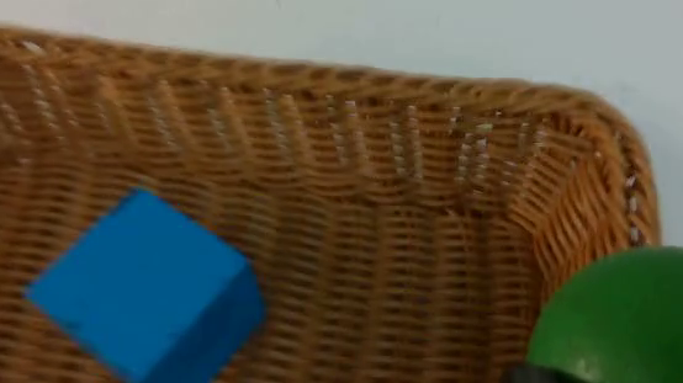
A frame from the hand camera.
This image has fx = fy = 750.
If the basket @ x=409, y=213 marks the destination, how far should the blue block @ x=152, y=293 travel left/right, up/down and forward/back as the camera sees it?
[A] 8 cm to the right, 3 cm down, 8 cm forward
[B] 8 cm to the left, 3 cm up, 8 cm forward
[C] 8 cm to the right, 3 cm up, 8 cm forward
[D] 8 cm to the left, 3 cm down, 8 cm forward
[C] 8 cm to the right, 3 cm up, 8 cm forward
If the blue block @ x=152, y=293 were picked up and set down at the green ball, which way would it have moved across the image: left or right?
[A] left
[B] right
[B] right
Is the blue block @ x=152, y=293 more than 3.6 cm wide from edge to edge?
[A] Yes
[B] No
[A] Yes
